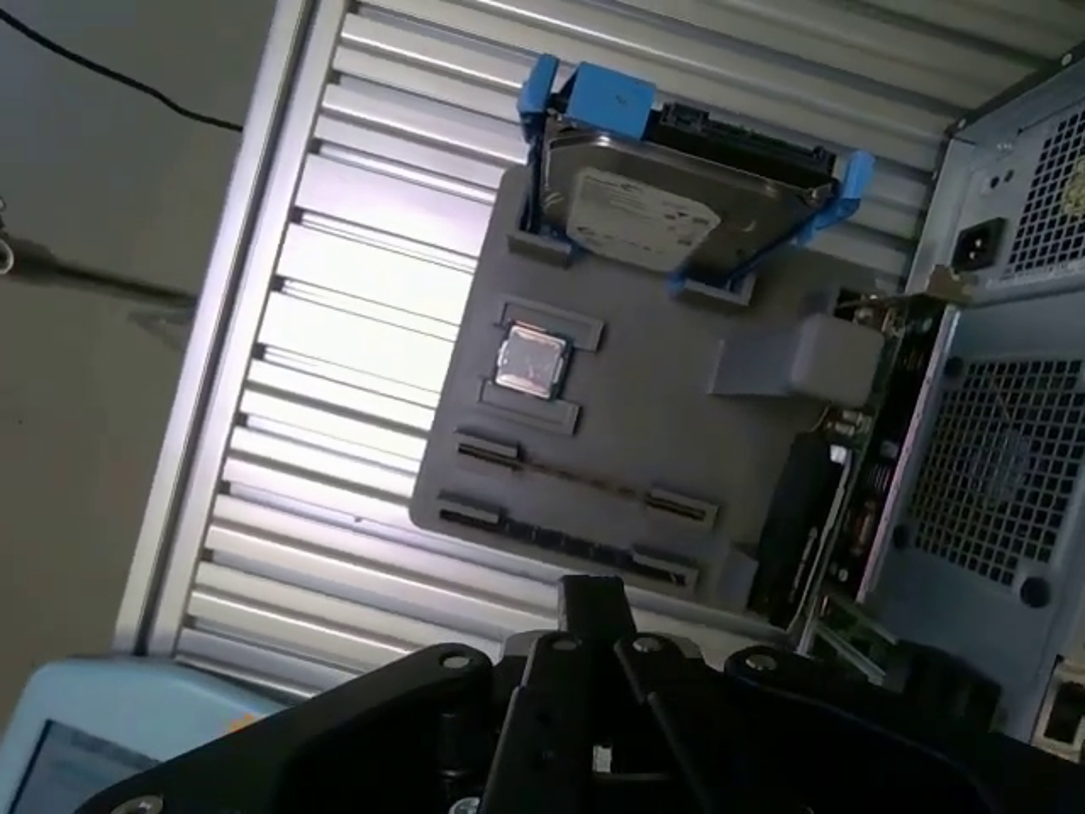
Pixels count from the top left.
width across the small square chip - 3.6 cm
